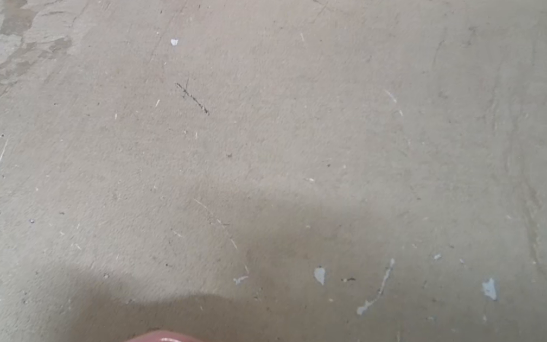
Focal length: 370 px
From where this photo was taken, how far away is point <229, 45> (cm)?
about 24.2 centimetres
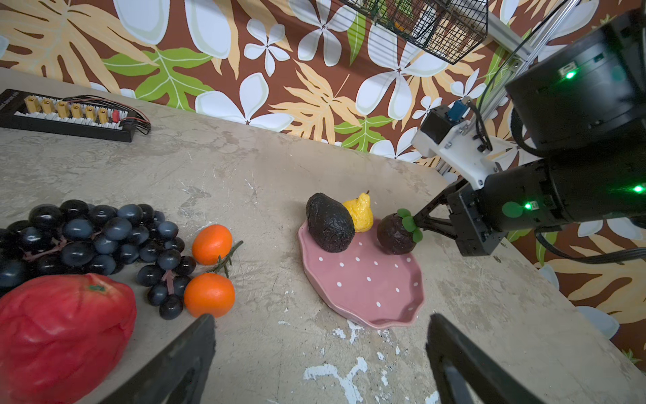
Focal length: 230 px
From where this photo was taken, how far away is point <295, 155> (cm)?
about 51.1 centimetres
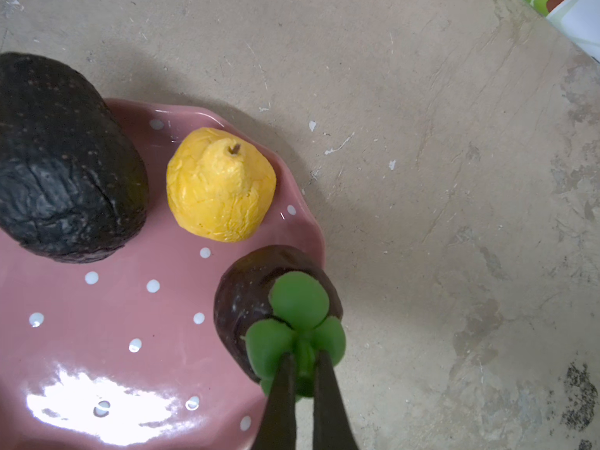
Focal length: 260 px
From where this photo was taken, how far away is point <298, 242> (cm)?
about 17.0 centimetres
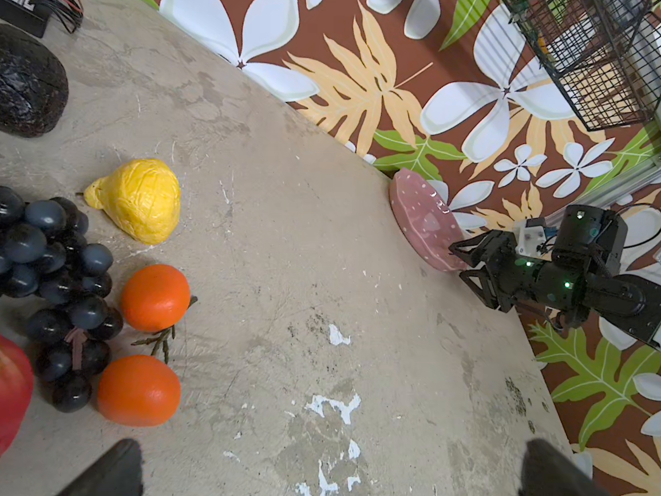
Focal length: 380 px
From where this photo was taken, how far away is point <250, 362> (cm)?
about 30.3 centimetres
